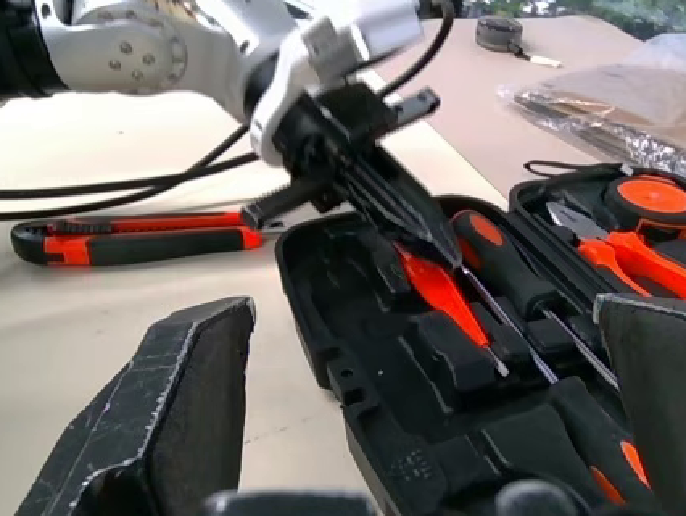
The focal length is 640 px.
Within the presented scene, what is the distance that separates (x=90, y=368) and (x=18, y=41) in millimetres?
155

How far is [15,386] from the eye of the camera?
28.9cm

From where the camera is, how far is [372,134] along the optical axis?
0.308 meters

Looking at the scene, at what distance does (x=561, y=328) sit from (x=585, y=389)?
37 mm

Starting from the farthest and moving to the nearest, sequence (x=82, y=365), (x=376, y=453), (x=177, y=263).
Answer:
(x=177, y=263), (x=82, y=365), (x=376, y=453)

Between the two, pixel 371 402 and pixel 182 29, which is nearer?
pixel 371 402

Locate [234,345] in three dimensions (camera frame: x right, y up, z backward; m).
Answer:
(-0.016, -0.013, -0.094)

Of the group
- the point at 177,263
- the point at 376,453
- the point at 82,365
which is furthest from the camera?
the point at 177,263

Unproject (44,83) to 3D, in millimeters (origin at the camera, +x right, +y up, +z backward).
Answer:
(-145, 85, -323)

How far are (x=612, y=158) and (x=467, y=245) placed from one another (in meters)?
0.232

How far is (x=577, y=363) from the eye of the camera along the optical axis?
11.00 inches

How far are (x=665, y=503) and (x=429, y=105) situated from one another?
0.268 m

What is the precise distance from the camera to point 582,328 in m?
0.291

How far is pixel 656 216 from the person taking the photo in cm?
36.3

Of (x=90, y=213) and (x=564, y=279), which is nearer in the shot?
(x=564, y=279)

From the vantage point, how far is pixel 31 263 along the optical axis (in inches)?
13.95

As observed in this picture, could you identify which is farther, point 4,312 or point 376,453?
point 4,312

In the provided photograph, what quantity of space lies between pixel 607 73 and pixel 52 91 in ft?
1.677

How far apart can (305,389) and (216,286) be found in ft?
0.310

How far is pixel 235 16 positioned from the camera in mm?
319

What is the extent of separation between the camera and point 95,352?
1.013 ft

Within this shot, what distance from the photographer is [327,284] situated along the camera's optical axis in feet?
1.107

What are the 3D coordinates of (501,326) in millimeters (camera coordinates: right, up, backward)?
(74, -32, -293)
